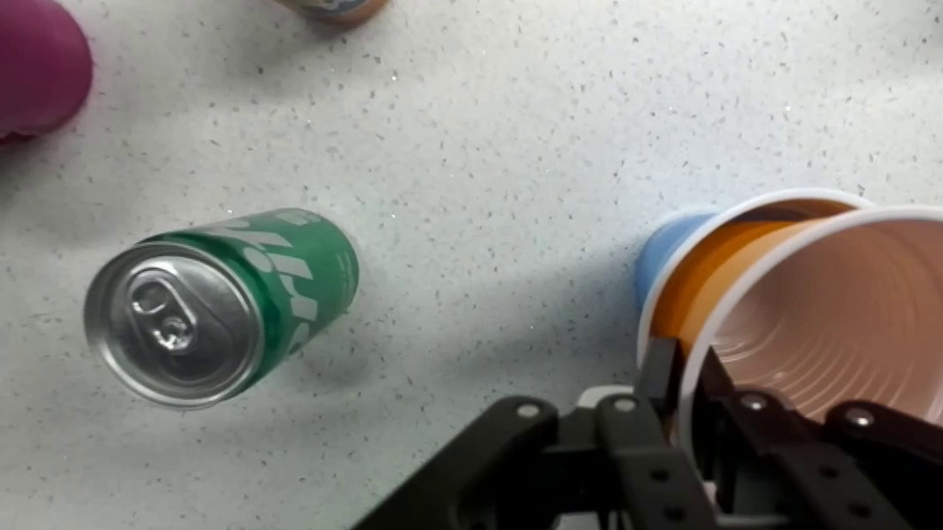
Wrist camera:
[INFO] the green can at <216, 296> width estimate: 5 cm.
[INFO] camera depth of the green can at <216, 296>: 20 cm.
